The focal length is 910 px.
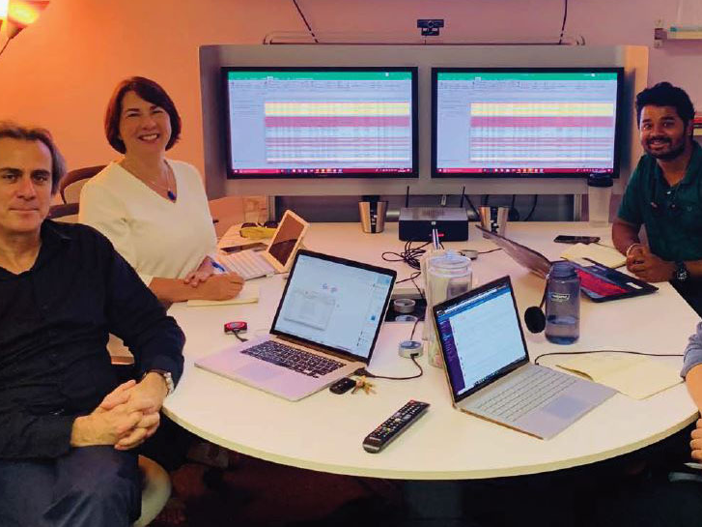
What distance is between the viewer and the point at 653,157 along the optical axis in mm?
3034

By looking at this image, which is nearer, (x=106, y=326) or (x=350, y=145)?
(x=106, y=326)

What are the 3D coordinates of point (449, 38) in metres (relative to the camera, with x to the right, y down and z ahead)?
(0.41, -0.93, 3.71)

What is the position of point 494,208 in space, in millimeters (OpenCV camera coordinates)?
(527, -202, 3291)

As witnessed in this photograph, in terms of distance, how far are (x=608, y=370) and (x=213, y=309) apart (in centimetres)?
110

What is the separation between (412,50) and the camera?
3395 mm

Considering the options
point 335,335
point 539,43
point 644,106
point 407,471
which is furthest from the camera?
point 539,43

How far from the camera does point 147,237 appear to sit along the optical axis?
2723mm

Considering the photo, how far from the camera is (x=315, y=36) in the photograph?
3725mm

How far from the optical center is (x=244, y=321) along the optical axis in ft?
7.89

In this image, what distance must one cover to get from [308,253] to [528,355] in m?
0.57

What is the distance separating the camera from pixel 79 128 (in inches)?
156

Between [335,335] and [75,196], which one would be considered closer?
[335,335]

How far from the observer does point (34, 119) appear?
395 cm

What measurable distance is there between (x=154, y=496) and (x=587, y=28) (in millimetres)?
2608

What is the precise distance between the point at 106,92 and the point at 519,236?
6.08 ft

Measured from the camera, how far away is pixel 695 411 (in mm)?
1796

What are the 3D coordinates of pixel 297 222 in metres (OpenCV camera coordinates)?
(-0.17, -0.13, 2.91)

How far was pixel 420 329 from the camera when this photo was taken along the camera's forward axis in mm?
2339

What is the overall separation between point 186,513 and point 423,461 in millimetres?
1353

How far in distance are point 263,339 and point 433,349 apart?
0.45 meters

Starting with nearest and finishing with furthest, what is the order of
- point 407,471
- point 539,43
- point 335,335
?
point 407,471 < point 335,335 < point 539,43

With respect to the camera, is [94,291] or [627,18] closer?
[94,291]
